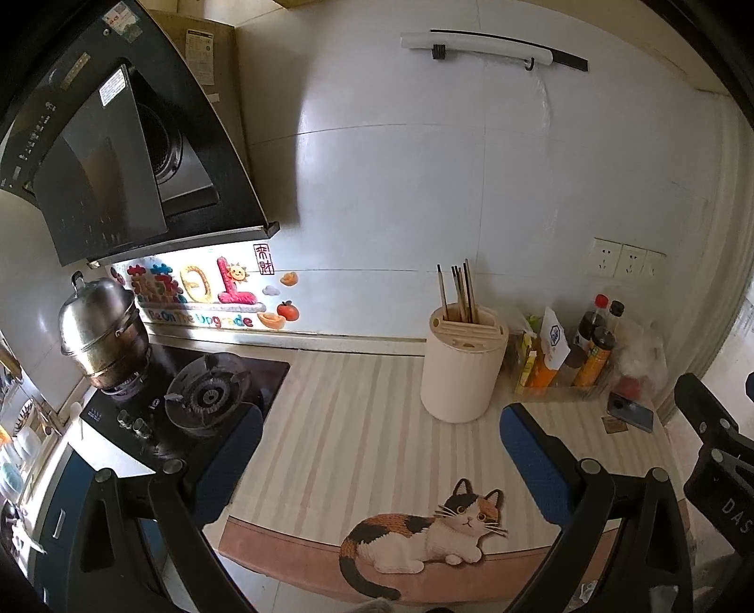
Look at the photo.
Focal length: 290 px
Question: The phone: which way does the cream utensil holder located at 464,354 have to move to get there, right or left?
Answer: right

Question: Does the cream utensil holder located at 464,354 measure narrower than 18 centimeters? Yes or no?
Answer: yes

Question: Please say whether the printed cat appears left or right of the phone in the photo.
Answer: left

